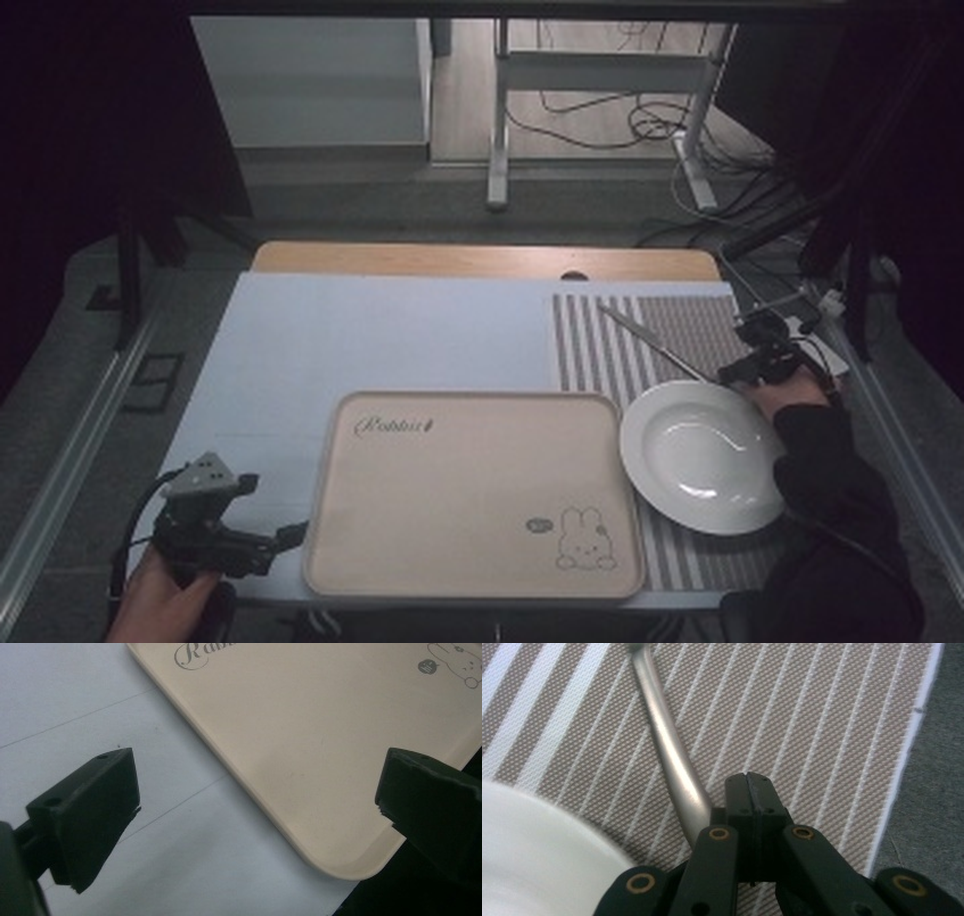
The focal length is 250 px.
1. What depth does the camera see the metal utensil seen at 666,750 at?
around 4.5 in
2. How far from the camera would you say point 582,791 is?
around 4.6 in
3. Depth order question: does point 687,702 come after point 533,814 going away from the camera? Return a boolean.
true
